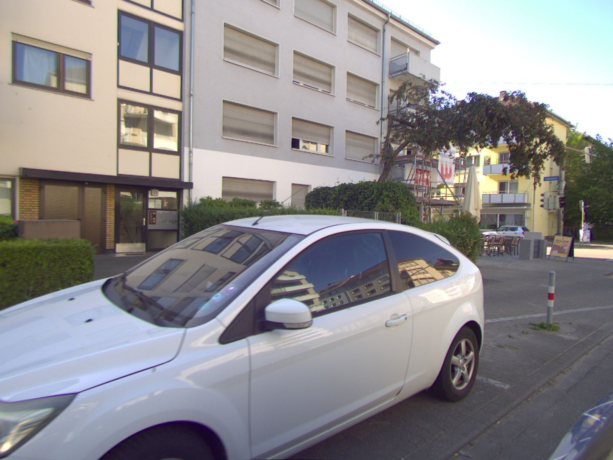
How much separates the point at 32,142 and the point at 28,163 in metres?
0.56

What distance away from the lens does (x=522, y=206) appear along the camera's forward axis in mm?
36384

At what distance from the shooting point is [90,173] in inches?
450

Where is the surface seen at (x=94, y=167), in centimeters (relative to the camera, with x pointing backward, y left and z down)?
(-1148, 660, -186)

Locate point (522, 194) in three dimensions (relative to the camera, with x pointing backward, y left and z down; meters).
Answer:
(-36.34, -20.04, -3.22)

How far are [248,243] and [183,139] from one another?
475 inches

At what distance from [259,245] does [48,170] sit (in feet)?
33.7

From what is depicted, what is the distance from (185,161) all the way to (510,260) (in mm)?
12729

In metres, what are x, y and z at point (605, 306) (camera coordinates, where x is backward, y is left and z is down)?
(-7.24, -5.47, 1.35)

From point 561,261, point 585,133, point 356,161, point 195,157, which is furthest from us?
point 585,133

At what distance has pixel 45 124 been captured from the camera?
10.6 meters

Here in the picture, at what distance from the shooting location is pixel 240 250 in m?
2.37

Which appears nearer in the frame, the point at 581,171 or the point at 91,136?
the point at 91,136

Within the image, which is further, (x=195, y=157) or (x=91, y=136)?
(x=195, y=157)

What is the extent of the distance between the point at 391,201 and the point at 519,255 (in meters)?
9.57

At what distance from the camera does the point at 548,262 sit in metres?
14.6

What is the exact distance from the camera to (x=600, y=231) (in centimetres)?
3792

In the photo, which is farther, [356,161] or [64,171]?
[356,161]

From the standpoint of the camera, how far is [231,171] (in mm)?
14604

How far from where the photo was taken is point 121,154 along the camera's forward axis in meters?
12.1

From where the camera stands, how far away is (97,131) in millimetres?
11529

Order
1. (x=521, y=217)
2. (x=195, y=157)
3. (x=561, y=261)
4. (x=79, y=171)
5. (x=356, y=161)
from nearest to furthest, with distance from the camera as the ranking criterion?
(x=79, y=171), (x=195, y=157), (x=561, y=261), (x=356, y=161), (x=521, y=217)

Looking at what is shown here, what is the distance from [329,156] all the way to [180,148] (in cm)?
737
